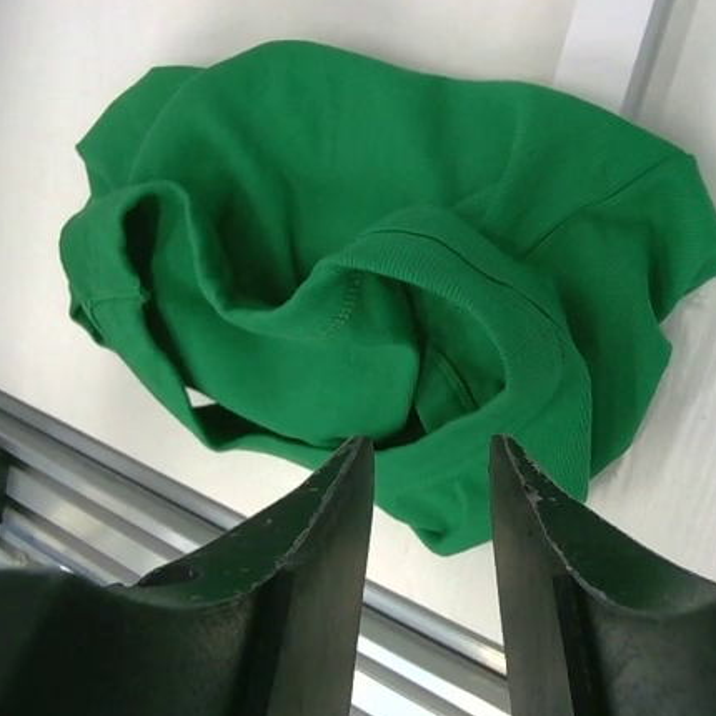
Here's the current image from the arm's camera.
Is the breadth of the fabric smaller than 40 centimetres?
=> Yes
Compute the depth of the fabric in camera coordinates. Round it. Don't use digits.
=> Twenty-nine centimetres
